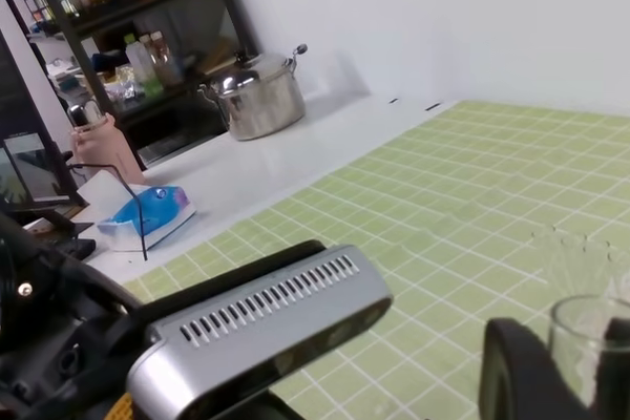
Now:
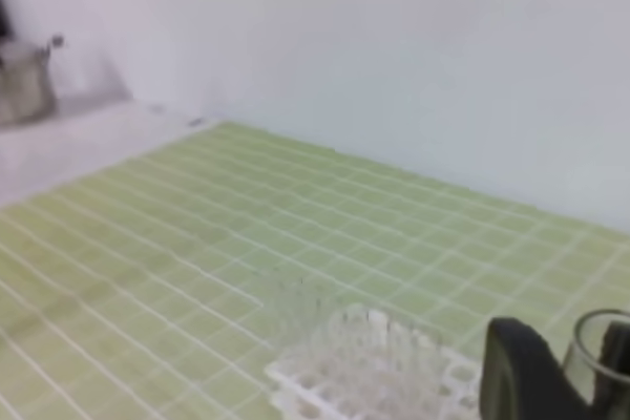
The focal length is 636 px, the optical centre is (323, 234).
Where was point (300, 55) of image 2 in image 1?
[542, 16]
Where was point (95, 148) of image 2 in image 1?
[342, 144]
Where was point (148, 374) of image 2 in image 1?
[425, 345]
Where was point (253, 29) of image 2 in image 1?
[488, 1]
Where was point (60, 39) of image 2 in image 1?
[304, 49]
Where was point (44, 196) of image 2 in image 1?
[306, 192]
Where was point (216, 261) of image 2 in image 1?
[475, 237]
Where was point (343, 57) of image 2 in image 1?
[592, 9]
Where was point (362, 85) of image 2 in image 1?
[617, 36]
